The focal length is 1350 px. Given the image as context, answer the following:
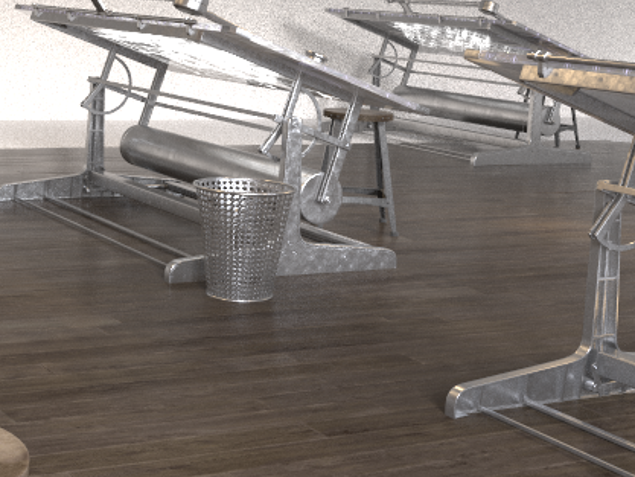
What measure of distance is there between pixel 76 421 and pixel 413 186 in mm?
4451

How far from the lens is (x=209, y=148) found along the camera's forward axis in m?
5.75

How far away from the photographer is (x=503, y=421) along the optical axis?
3.52 m

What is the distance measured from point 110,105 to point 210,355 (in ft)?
20.9

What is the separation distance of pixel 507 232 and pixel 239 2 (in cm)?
478

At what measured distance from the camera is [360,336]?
424 cm

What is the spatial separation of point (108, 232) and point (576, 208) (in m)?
2.67

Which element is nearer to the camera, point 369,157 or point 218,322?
point 218,322

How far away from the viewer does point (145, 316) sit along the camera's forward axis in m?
4.28

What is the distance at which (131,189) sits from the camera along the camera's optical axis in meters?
6.00

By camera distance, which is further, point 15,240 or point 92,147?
point 92,147

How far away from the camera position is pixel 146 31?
5.04m

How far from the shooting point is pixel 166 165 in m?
5.99

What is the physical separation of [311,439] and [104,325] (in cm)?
109

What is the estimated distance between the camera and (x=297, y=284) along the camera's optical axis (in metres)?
4.89

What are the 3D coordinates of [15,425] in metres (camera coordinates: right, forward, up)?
(-0.70, 3.18, -0.44)

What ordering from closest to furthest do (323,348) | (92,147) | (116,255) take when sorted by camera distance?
(323,348) → (116,255) → (92,147)

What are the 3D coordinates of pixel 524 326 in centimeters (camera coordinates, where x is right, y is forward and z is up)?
(65, 453, -27)

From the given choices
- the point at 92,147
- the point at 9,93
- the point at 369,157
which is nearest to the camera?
the point at 92,147

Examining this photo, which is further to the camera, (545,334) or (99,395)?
(545,334)

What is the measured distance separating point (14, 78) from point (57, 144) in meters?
1.38

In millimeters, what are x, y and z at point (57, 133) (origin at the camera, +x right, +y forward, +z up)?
(-1747, 8969, 693)

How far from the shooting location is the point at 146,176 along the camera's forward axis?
23.8 ft
